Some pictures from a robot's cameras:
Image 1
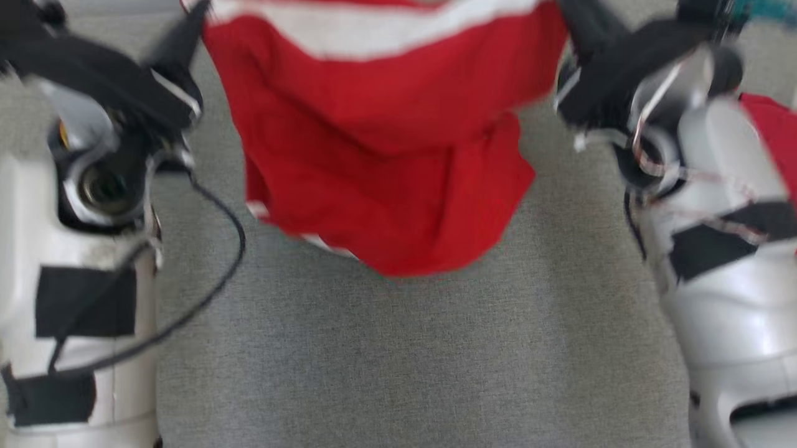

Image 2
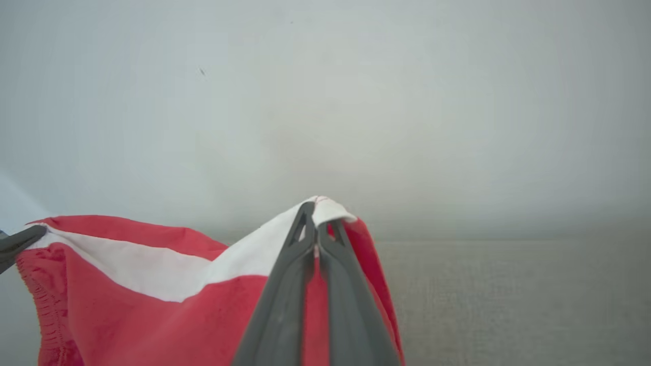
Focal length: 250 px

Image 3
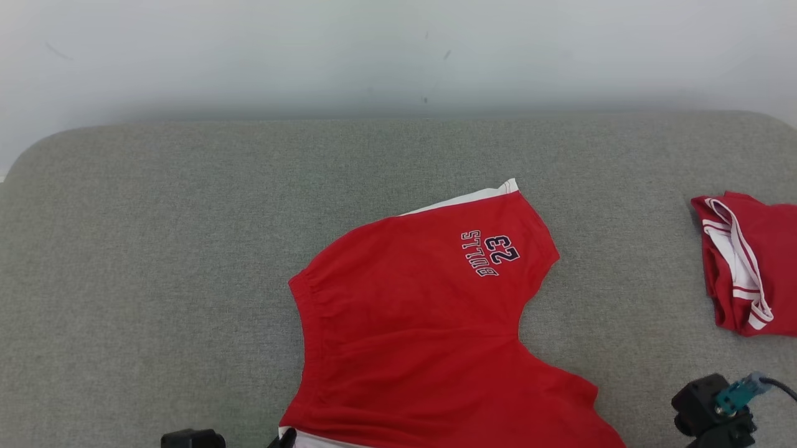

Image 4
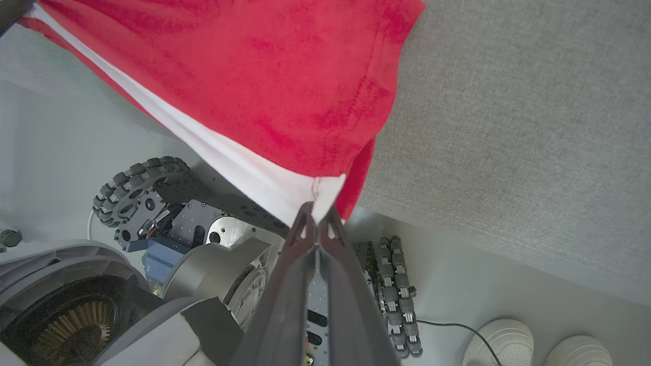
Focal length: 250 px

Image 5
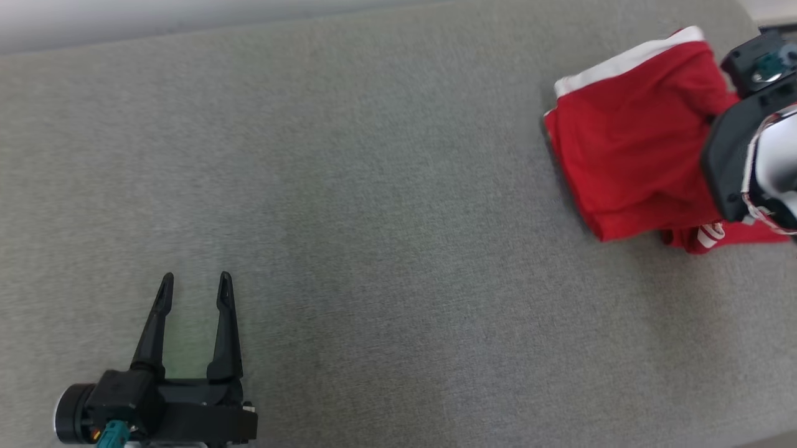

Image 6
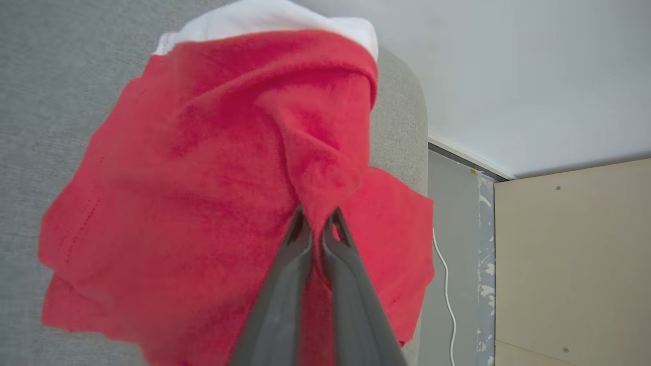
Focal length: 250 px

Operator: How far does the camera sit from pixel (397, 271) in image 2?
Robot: Approx. 28.0 cm.
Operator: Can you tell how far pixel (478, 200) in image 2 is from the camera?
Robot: Approx. 40.8 cm.
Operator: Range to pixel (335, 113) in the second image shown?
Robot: Approx. 37.4 cm.
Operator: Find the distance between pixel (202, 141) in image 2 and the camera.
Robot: Approx. 46.6 cm.
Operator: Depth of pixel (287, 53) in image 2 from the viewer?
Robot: Approx. 33.6 cm.
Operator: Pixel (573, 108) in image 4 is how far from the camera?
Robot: Approx. 14.4 cm.
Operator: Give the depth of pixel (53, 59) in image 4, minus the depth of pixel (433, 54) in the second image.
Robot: -7.5 cm.
